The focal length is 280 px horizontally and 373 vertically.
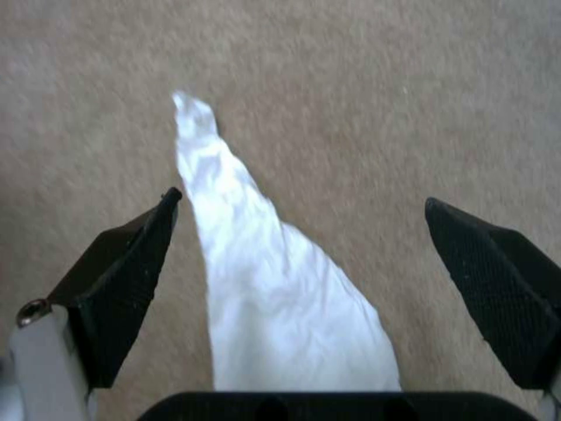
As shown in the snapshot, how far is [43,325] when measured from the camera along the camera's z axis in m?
0.064

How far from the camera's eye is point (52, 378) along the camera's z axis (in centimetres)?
5.8

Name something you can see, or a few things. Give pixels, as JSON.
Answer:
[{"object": "white tissue", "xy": [275, 281]}]

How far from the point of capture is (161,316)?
187 mm

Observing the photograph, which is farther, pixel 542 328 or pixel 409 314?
pixel 409 314

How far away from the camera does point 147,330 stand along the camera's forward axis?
0.183 m

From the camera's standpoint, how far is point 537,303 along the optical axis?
7.1cm

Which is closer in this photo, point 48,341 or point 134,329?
point 48,341

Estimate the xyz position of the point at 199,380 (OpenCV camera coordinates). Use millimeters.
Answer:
(-49, 78, 174)

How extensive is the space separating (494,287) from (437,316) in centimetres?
13.1

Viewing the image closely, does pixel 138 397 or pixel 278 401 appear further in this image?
pixel 138 397

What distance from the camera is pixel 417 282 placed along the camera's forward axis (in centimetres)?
20.5

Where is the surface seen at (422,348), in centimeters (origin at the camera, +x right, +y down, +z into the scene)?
(9.7, 7.0, 19.2)

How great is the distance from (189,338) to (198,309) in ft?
0.050

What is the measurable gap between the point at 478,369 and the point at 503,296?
143 millimetres

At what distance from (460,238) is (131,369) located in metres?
0.183

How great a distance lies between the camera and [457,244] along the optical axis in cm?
10.2

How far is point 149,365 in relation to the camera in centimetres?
17.5
